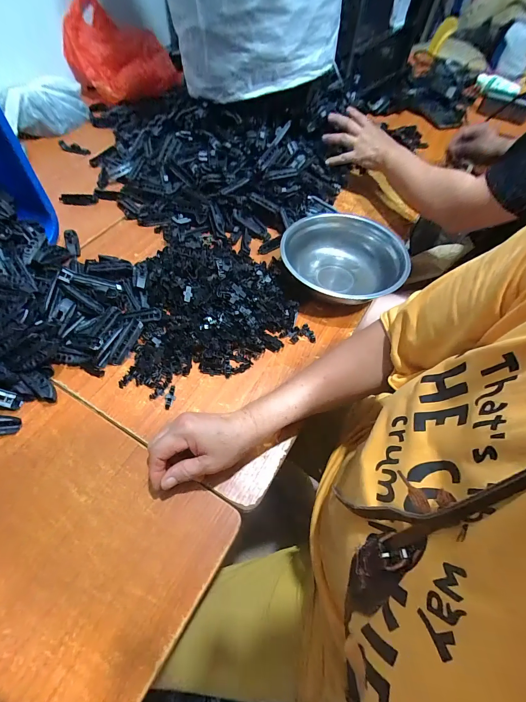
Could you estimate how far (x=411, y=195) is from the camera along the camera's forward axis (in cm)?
64.6

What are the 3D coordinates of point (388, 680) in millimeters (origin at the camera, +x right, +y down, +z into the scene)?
(72, 193, 167)

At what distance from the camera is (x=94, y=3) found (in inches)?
37.20

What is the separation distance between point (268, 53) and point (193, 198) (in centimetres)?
26.5

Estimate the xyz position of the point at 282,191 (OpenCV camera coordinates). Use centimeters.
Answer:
(3.1, -29.4, 62.3)

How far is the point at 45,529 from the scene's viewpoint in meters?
0.31

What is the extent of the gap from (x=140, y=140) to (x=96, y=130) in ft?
0.65

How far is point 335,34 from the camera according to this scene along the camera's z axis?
681 millimetres

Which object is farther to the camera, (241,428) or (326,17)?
(326,17)

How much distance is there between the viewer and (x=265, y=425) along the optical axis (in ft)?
1.13

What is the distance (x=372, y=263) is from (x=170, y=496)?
50.0cm

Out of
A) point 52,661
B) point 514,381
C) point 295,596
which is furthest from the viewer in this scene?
point 295,596

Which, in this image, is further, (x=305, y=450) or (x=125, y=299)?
(x=305, y=450)

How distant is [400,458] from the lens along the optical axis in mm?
269

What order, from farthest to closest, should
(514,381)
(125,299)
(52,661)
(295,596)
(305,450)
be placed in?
1. (305,450)
2. (125,299)
3. (295,596)
4. (52,661)
5. (514,381)

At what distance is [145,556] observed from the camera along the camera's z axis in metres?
0.30

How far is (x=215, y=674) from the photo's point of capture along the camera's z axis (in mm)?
314

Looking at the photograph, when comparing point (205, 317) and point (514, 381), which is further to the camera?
point (205, 317)

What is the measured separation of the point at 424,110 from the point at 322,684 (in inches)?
56.14

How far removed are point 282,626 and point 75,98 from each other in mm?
1204

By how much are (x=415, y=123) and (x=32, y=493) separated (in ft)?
4.12

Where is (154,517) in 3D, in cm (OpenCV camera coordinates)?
(-12.4, 19.1, 32.5)

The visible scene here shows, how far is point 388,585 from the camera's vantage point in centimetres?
21.2
